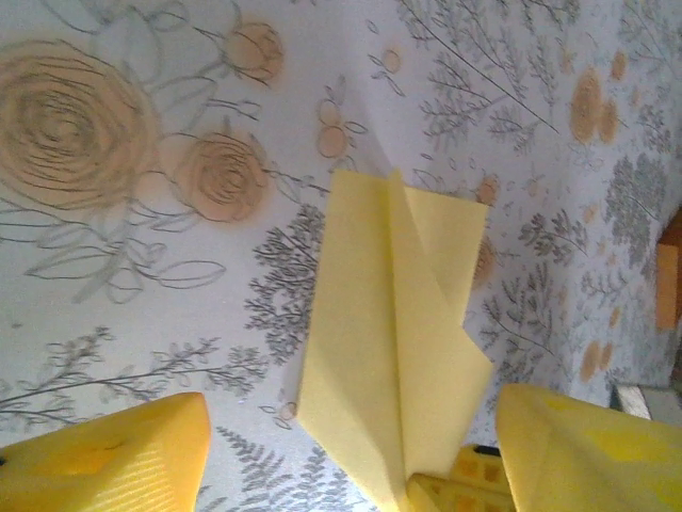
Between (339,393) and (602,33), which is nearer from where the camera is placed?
(339,393)

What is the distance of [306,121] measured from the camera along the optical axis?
5.57 inches

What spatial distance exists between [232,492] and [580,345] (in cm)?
30.7

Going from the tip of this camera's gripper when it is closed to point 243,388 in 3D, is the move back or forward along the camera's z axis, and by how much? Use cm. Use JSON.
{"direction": "forward", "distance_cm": 5.1}

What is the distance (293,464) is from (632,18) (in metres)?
0.36

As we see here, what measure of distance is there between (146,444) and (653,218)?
48.7cm

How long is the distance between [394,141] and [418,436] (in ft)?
0.45

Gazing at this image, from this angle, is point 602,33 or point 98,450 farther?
point 602,33

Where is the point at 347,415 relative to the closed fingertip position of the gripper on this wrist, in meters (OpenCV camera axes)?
(0.000, 0.035, 0.086)

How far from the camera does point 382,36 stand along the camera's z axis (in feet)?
0.51

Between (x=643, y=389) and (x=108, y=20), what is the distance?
0.23 m

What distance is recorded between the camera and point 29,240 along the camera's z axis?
9.9 centimetres

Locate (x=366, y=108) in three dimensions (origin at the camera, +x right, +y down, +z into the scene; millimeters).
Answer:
(8, -56, 157)

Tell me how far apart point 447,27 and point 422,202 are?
0.246 feet

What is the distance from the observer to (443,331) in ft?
0.57

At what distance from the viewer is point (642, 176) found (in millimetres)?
364

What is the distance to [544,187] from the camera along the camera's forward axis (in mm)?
255

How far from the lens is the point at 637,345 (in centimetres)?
45.5

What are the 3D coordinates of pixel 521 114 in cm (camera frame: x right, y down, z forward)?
(9.7, -7.7, 22.5)

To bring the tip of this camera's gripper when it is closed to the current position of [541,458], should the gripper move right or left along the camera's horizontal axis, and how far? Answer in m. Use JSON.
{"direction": "right", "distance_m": 0.033}

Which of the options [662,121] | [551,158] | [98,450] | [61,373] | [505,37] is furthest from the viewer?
[662,121]

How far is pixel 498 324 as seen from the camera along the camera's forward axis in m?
0.25

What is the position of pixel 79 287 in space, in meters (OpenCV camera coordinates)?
(-0.069, 0.008, 0.108)

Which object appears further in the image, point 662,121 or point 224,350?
point 662,121

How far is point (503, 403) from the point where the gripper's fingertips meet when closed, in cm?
3.3

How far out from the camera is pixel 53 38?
0.10 metres

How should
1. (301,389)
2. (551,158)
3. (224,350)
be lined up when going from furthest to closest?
(551,158)
(301,389)
(224,350)
